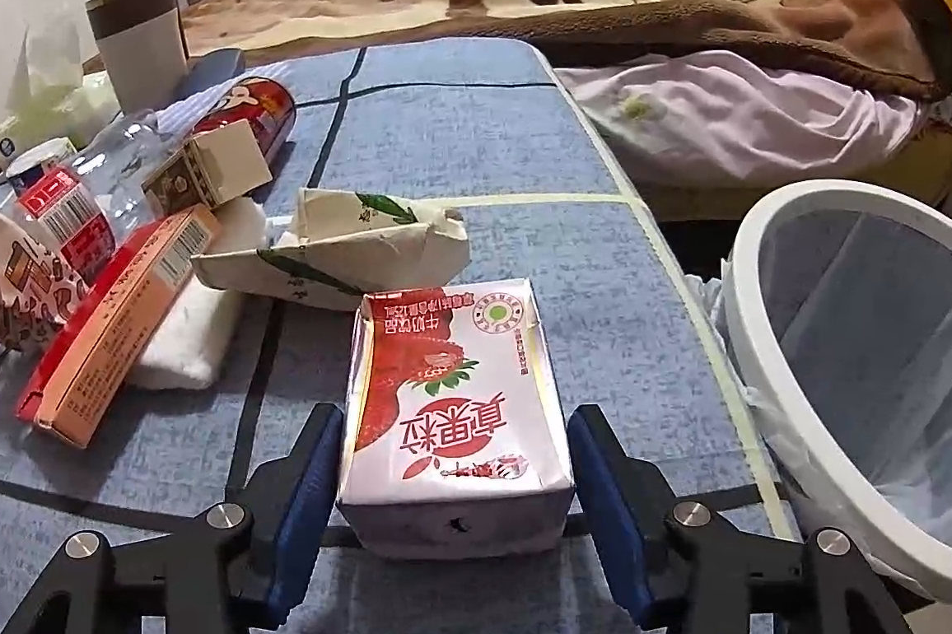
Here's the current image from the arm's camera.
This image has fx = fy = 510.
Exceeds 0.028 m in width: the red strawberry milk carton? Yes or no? yes
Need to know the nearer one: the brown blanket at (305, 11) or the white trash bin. the white trash bin
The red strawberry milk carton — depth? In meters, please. 0.102 m
